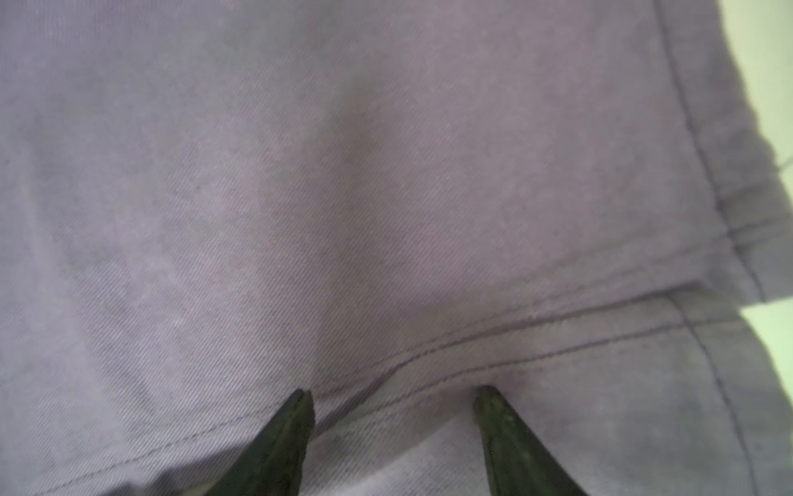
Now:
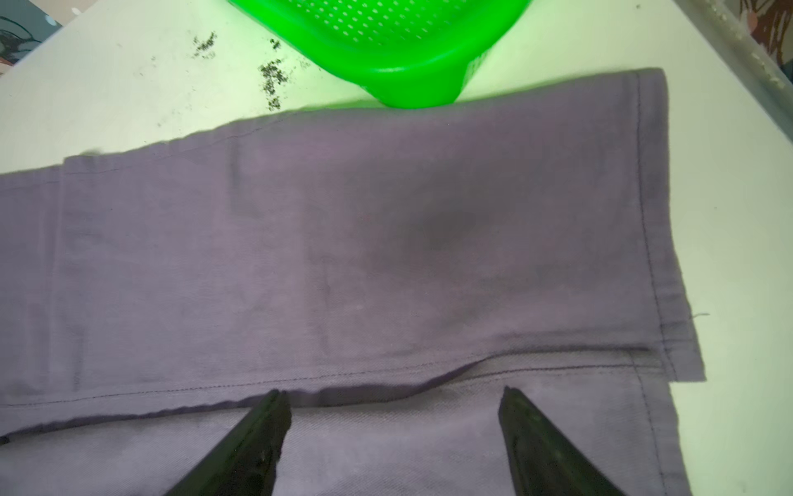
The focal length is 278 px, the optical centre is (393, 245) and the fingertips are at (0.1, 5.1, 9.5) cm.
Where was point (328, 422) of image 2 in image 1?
out of view
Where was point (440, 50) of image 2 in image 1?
out of view
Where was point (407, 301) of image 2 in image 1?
[251, 290]
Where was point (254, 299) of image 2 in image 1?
[19, 354]
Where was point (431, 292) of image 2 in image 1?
[287, 261]
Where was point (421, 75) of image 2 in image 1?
out of view
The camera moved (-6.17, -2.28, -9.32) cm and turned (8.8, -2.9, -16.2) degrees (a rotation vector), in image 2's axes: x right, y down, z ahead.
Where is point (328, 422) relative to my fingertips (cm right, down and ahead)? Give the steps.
Match in image 1: out of view, so can't triangulate
Estimated depth ≈ 19.5 cm
Right of the camera ≈ -4.6 cm
Down from the camera ≈ 11.6 cm
From the fingertips = (right, down, depth) − fingertips = (-4.6, 11.6, 19.5) − (0.1, 5.1, 9.5) = (-4.7, 6.5, 10.0) cm
Would closing now pinch that exact spot? no
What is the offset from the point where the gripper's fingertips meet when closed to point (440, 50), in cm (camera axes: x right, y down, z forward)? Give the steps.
Match in image 1: out of view, so can't triangulate
Estimated depth ≈ 11.5 cm
Right of the camera ≈ 1.9 cm
Down from the camera ≈ -7.5 cm
From the fingertips = (right, down, depth) − fingertips = (1.9, -7.5, 11.5) − (0.1, 5.1, 9.5) = (1.8, -12.6, 2.0) cm
Would closing now pinch that exact spot? no
